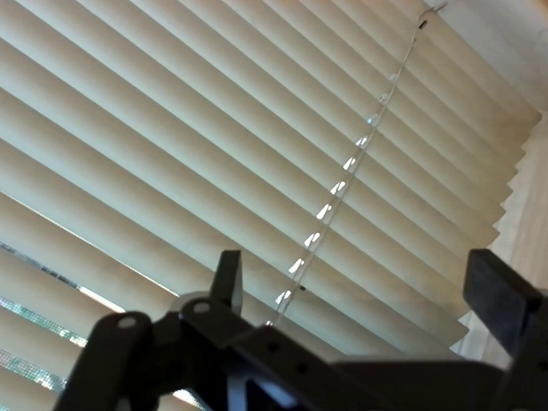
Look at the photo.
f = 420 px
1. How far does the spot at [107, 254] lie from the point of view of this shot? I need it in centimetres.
19.5 centimetres
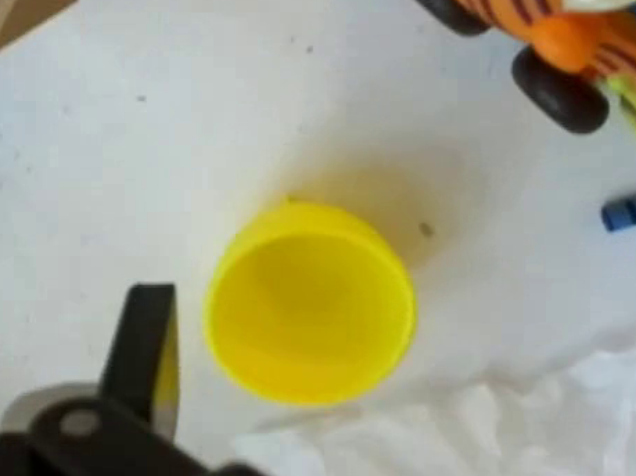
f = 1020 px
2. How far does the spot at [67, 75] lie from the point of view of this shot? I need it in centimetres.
28.1 centimetres
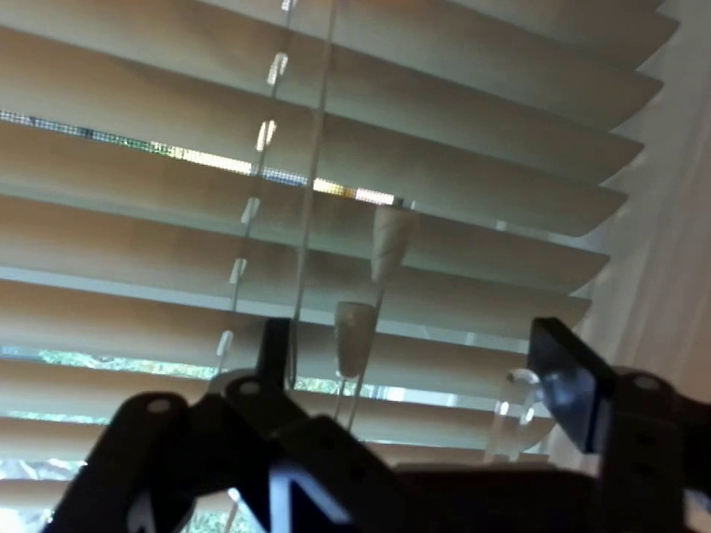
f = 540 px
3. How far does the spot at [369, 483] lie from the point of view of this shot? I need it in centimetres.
8.3 centimetres
